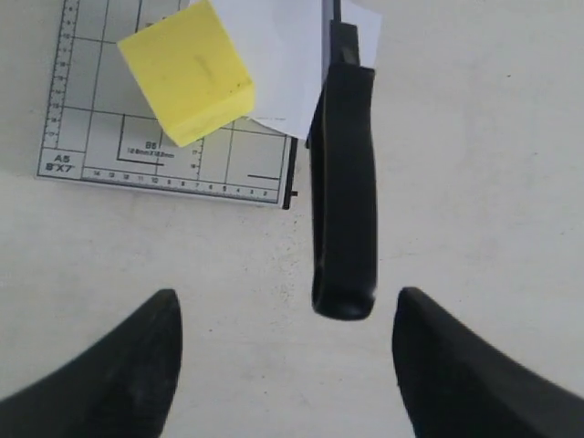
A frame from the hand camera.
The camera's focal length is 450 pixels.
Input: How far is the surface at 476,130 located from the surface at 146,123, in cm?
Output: about 26.8 centimeters
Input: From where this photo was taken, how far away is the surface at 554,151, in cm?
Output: about 38.8 centimeters
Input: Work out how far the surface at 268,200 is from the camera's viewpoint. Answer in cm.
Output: about 33.2 centimeters
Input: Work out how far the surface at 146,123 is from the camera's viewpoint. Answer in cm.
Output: about 32.8 centimeters
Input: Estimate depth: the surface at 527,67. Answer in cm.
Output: about 38.9 centimeters
